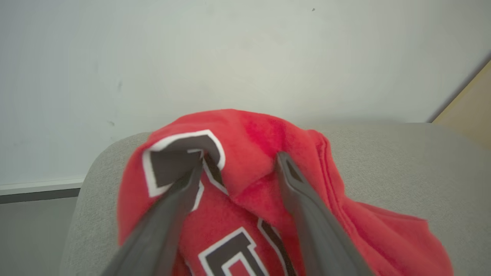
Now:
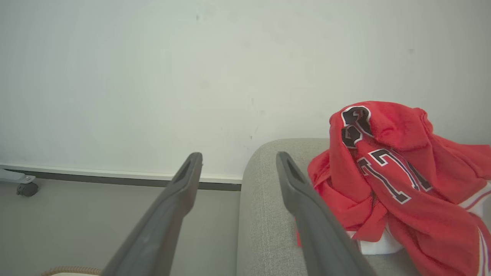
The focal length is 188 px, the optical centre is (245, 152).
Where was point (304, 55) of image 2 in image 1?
out of view
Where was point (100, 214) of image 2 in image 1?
out of view
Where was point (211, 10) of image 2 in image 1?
out of view
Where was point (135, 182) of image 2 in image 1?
out of view
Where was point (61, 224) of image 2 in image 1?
out of view
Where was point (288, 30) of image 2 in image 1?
out of view
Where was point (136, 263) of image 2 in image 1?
on the gripper
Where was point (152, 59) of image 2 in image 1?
out of view
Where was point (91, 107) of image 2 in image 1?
out of view
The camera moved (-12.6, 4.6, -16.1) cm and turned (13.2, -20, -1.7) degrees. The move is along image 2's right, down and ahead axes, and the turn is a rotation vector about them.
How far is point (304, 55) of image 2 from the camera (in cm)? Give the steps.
In image 1: out of view, so can't triangulate
Depth: about 48.4 cm
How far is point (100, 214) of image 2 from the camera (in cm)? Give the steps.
In image 1: out of view, so can't triangulate
Depth: about 67.5 cm
